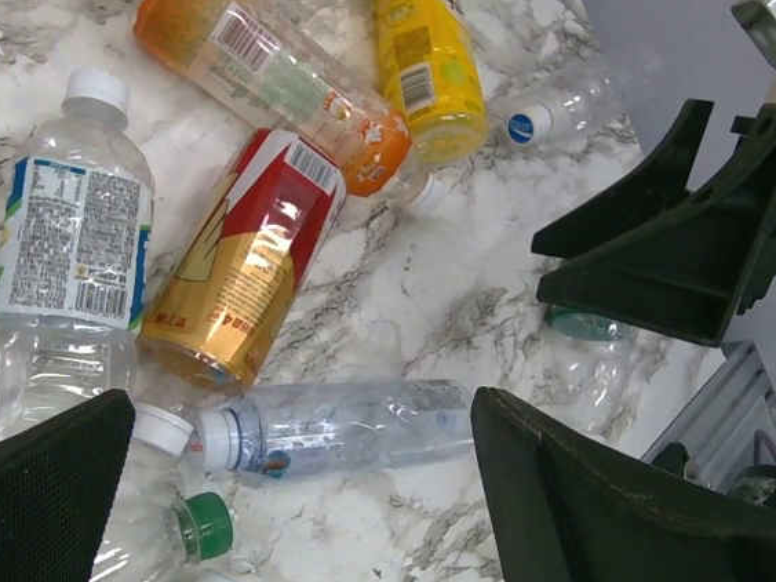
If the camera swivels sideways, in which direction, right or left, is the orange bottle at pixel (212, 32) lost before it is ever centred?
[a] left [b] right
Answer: b
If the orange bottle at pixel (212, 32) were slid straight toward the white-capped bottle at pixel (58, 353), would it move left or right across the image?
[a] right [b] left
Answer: b
